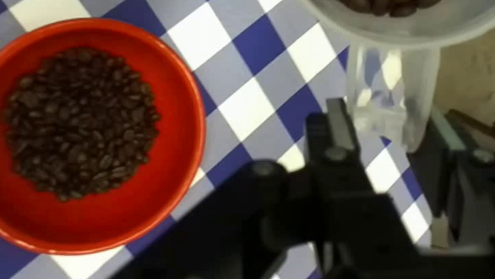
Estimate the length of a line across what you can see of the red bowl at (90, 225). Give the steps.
Actual size ≈ 15.7 cm
Edges: (79, 19), (79, 253)
Size in pixels = 253 − 19 = 234 px
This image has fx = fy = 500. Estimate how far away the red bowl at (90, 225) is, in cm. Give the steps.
Depth = focal length × actual size ÷ size in pixels = 500 × 15.7 ÷ 234 = 33.5 cm
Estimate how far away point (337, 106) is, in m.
0.161
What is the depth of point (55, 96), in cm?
36.3
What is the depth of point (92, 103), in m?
0.376
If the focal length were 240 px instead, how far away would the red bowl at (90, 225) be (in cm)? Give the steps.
Depth = focal length × actual size ÷ size in pixels = 240 × 15.7 ÷ 234 = 16.1 cm
